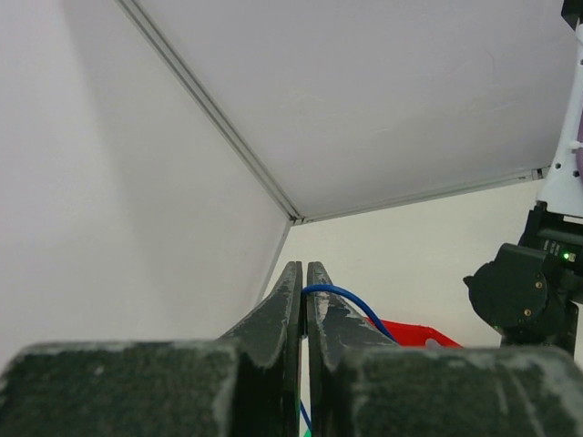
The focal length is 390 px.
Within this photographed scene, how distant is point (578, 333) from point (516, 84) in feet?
1.515

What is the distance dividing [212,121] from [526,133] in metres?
0.717

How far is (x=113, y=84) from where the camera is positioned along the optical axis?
0.789 meters

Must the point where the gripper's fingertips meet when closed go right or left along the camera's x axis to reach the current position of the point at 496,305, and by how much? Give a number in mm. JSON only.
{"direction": "right", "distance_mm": 153}

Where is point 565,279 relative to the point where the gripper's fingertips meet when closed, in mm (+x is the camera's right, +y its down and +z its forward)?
(222, 31, 165)

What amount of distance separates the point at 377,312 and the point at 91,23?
78.8cm

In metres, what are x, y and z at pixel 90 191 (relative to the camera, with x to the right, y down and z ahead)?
(-0.356, -0.048, 0.715)

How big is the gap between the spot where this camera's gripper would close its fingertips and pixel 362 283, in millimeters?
708

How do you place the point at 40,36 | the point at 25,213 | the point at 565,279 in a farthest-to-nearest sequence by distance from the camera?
1. the point at 40,36
2. the point at 25,213
3. the point at 565,279

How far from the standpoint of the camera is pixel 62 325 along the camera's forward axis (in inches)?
25.13

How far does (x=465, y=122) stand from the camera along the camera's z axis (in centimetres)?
81.4

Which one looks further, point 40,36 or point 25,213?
point 40,36

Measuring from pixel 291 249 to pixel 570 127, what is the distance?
0.769 m

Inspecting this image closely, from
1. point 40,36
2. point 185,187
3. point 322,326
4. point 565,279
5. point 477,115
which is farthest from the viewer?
point 185,187

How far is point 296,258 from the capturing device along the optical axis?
101.1 cm

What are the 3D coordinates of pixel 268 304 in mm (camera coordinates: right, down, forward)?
(-6, 22, 101)

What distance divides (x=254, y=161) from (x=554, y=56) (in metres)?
0.703

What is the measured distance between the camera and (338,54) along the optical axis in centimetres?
79.4

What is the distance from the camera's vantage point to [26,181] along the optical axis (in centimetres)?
63.6

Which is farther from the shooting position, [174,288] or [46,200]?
[174,288]

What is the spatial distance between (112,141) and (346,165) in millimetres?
534

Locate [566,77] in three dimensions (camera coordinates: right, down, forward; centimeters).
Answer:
(50.3, -25.8, 69.1)

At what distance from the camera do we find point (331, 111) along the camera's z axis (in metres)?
0.896

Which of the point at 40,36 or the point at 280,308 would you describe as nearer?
the point at 280,308

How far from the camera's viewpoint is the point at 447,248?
2.526 feet

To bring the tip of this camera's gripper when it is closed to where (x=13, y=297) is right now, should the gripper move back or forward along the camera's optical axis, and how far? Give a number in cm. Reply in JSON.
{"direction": "forward", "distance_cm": 44.4}

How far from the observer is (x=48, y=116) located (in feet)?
2.226
